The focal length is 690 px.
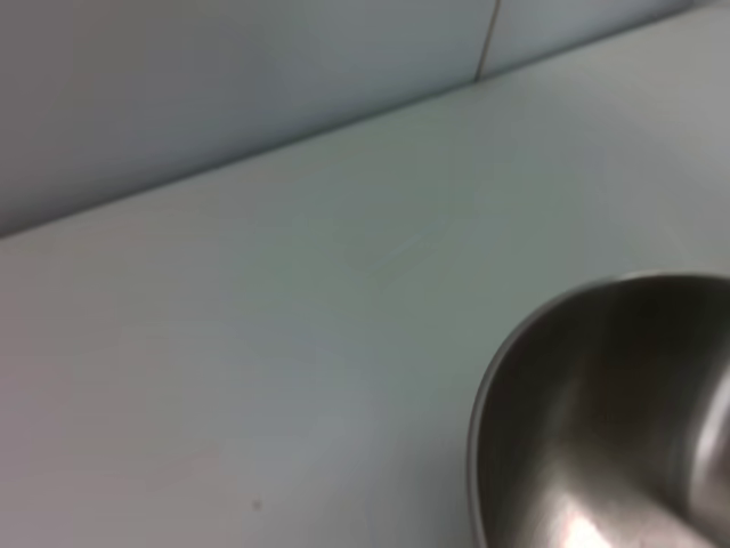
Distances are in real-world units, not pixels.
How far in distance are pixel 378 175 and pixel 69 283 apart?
0.192m

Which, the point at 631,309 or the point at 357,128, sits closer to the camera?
the point at 631,309

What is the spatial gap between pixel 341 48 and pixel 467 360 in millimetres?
231

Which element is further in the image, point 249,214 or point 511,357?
point 249,214

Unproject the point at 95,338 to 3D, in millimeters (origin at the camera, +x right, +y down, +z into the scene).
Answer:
(-118, 28, 315)

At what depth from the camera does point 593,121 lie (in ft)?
1.691

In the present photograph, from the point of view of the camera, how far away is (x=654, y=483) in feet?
0.890

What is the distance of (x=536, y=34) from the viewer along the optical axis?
1.947 ft

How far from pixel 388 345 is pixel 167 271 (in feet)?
0.385

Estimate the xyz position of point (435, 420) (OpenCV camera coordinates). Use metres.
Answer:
(0.034, 0.063, 0.305)

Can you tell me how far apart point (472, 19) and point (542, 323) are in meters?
0.361

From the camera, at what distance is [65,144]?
36.6 centimetres

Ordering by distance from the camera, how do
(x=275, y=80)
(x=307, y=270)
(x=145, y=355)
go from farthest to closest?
1. (x=275, y=80)
2. (x=307, y=270)
3. (x=145, y=355)

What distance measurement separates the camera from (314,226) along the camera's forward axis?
390 mm

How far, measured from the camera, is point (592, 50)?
60.5 cm

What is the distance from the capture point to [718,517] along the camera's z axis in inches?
10.31

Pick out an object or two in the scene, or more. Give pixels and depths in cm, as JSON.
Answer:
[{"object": "table", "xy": [228, 343], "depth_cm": 32.2}]

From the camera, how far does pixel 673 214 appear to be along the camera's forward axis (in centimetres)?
44.2
